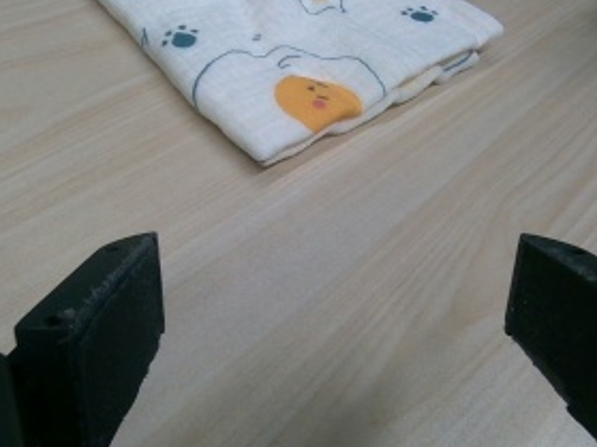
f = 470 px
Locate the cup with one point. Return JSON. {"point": null}
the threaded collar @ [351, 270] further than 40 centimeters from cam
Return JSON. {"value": null}
Give the pixel coordinates of the cloth. Return JSON. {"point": [296, 56]}
